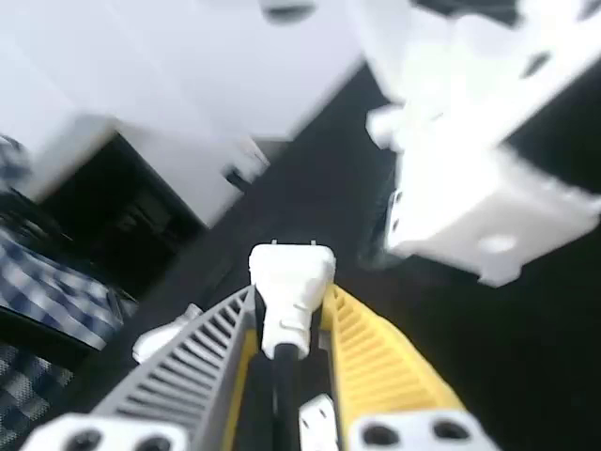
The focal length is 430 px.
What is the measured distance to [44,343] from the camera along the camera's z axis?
1.877ft

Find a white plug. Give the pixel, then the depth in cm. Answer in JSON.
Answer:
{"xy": [289, 276], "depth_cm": 12.0}

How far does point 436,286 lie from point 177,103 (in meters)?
1.48

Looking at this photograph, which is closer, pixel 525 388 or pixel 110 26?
pixel 525 388

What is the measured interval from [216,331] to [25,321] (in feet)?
1.84

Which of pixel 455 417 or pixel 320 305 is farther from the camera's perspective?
pixel 320 305

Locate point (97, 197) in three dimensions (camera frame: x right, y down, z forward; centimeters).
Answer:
(-70.9, -8.2, 157.0)

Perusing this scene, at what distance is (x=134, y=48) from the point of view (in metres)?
1.45

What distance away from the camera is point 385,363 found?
91 mm

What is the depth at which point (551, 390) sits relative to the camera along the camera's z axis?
0.716 feet

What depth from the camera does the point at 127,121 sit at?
1.63m

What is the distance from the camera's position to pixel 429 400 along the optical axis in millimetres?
79

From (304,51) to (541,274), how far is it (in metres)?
0.99

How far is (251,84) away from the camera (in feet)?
4.35

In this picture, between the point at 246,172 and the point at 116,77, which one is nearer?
the point at 116,77

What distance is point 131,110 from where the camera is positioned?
1601 millimetres

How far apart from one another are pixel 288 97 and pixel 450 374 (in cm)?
112.8

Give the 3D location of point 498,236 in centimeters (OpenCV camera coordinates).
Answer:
(6.5, 0.5, 13.5)
